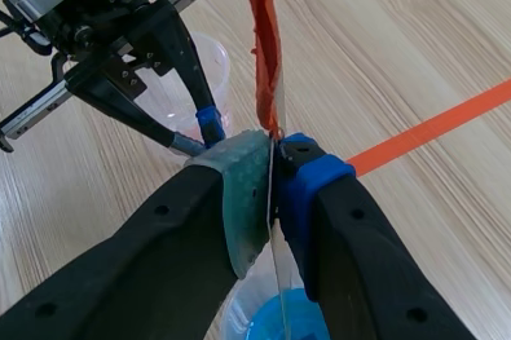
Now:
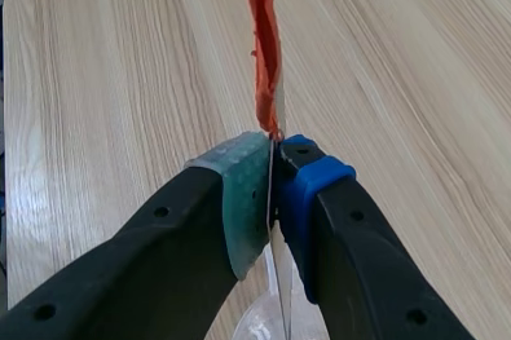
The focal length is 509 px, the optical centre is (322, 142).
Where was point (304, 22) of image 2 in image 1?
out of view
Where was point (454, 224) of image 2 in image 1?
[296, 27]
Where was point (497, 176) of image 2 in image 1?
out of view
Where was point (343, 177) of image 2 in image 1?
on the gripper
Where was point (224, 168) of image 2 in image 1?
on the gripper
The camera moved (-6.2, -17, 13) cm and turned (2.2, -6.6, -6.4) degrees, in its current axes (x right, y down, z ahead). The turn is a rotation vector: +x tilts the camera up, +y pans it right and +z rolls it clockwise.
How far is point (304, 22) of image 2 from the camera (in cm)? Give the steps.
In image 1: out of view, so can't triangulate
Depth by eye ≈ 56.4 cm
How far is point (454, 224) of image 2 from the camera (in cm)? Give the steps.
In image 1: (296, 27)
Lens distortion: small
With the camera's turn undone = (296, 27) rotated by (-2.2, 6.6, 6.4) degrees = (366, 48)
Disparity in y = 48 - 224 = -176 px
Pixels from centre = 48 - 142 = -94 px
Depth = (focal length × move down - pixels from centre × move ahead) / disparity = (509 × (-17) - (-94) × 13) / (-176) = (-8653 - (-1222)) / (-176) = -7431 / (-176) = 42.2 cm
